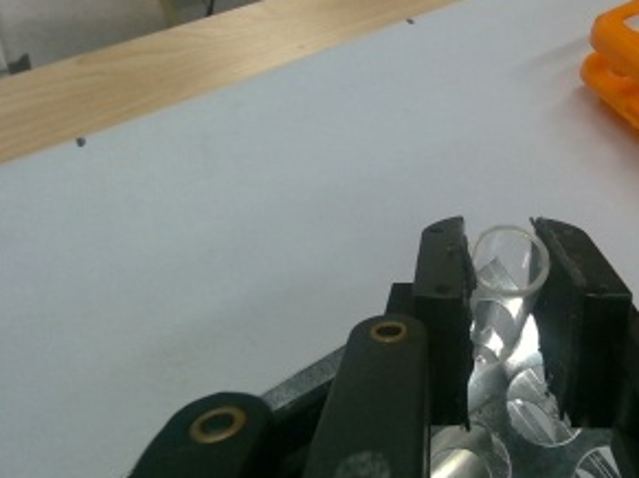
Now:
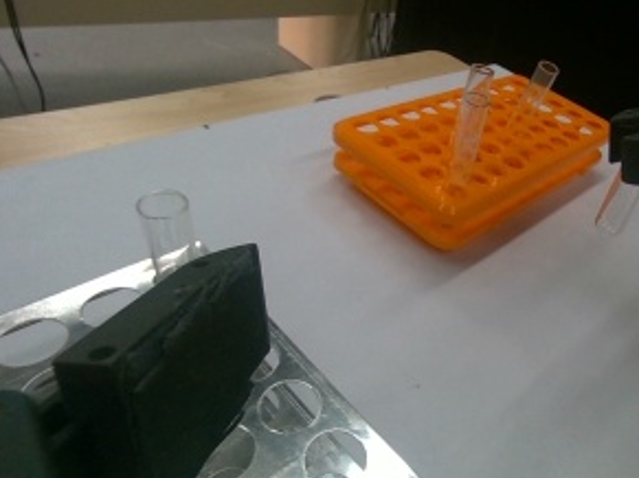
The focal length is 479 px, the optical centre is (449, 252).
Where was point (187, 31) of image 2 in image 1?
out of view
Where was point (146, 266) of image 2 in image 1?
hidden
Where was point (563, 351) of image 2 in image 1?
out of view
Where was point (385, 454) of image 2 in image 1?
out of view
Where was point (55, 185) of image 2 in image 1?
[264, 111]
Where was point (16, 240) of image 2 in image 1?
[238, 187]
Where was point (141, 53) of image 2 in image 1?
out of view
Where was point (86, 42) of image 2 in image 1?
out of view
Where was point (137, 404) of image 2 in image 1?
on the gripper
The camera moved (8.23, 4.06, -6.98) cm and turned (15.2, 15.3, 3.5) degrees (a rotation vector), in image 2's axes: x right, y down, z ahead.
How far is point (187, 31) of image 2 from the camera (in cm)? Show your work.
In image 1: out of view, so can't triangulate
Estimated depth ≈ 206.2 cm
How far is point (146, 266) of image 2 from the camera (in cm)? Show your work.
In image 1: hidden, so can't triangulate
Estimated depth ≈ 18.0 cm
